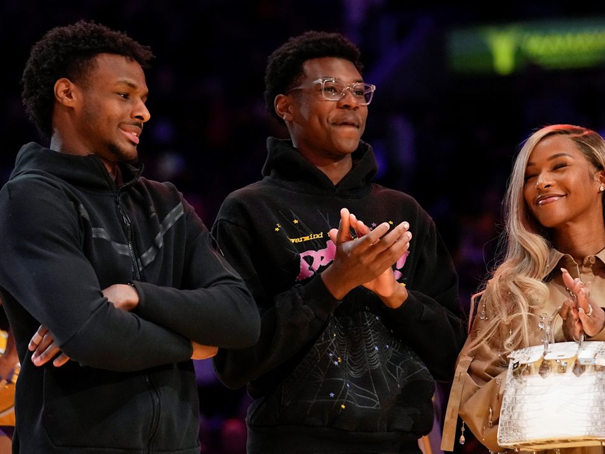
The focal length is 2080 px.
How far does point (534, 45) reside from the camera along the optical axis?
2638 cm

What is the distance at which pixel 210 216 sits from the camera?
65.0ft

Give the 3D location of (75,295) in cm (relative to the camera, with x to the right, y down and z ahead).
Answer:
(-62, 19, 567)

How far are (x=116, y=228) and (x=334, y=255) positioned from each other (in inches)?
55.5

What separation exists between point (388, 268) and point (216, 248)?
60 cm

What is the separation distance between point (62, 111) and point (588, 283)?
7.08 feet

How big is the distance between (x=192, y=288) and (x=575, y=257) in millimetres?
2004

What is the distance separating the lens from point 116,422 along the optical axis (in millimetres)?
5872

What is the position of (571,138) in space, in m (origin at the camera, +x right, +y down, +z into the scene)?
(1.07, -0.35, 8.22)

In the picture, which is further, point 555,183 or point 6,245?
point 555,183

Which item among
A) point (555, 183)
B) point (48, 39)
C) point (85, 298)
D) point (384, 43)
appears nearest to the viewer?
point (85, 298)

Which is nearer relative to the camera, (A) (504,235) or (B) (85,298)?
(B) (85,298)

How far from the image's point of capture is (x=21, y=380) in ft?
19.9

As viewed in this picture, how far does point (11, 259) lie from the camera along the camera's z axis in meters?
5.86

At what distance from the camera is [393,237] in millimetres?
6883

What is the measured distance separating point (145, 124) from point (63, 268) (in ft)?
55.3

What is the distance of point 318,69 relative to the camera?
27.2ft

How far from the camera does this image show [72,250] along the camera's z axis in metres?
5.88

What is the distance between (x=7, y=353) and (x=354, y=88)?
1.70m

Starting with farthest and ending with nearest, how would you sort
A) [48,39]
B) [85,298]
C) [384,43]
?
[384,43] > [48,39] > [85,298]

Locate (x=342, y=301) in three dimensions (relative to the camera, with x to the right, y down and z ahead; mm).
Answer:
(147, 276, 7717)

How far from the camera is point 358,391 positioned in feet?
24.0

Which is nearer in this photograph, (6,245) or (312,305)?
(6,245)
